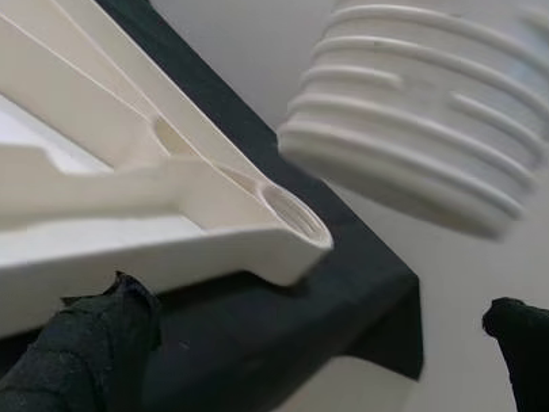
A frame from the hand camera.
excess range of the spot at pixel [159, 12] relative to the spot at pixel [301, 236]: 407 millimetres
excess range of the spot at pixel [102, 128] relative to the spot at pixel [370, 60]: 182 millimetres
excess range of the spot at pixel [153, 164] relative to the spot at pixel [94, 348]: 185 millimetres
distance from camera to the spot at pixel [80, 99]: 289 millimetres
